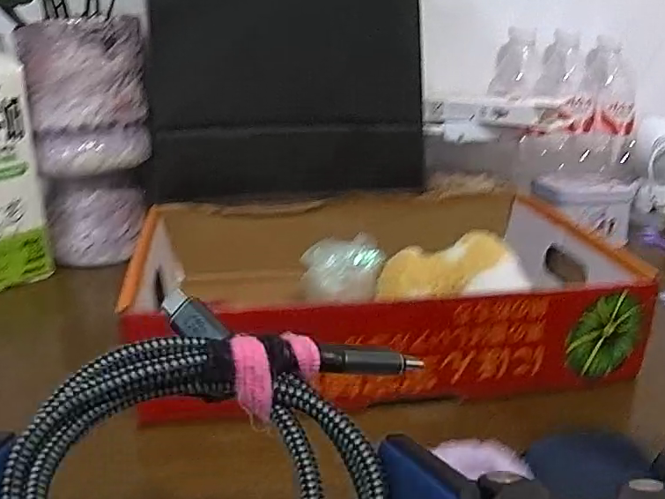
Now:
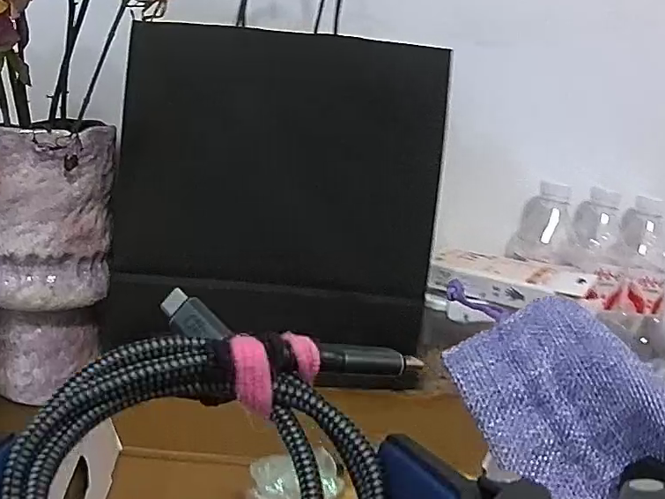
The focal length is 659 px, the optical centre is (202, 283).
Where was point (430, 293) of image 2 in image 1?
[426, 124]
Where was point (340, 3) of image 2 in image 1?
out of view
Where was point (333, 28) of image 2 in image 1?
out of view
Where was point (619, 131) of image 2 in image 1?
out of view
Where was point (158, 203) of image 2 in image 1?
[187, 68]
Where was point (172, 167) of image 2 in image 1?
[195, 36]
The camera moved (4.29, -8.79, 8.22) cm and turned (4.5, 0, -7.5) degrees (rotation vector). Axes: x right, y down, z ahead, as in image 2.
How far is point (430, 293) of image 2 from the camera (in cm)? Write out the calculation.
Match in image 1: (426, 124)
Lens distortion: too large to triangulate
Depth by eye: about 53.6 cm
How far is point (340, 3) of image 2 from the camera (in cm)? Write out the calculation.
Match in image 1: out of view, so can't triangulate
Depth by eye: about 56.7 cm
